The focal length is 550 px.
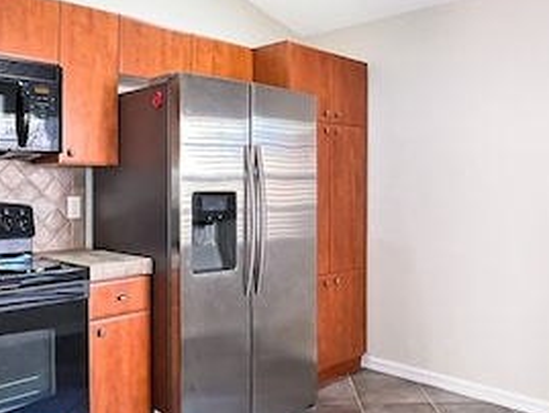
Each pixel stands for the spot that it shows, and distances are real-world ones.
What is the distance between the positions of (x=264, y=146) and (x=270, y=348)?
3.50ft

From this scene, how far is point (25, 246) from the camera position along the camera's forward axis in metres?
2.80

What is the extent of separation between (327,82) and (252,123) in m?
1.00

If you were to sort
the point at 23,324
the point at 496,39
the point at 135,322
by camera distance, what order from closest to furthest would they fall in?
1. the point at 23,324
2. the point at 135,322
3. the point at 496,39

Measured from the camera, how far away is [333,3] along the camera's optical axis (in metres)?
3.71

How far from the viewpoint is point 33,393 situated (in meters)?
2.32

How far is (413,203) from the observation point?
12.2ft

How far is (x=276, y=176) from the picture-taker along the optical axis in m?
2.96

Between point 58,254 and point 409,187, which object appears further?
point 409,187

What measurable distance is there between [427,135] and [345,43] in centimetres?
99

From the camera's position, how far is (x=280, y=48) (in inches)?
133

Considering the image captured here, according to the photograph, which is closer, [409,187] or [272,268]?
[272,268]

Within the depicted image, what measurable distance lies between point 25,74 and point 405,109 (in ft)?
7.84

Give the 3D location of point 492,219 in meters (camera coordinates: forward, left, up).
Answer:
(3.37, -1.35, -0.07)

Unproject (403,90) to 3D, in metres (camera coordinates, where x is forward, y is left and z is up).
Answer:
(3.75, -0.90, 0.81)

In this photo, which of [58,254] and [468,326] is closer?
[58,254]

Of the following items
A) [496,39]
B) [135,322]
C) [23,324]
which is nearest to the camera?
[23,324]

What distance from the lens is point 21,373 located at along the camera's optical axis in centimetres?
230

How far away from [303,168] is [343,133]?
0.76 m

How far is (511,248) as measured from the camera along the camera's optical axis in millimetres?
3298

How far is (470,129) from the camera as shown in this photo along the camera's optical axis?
3.44 m

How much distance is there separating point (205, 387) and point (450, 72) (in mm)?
2423

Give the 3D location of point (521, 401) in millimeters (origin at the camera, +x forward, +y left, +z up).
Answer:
(3294, -1465, -1142)
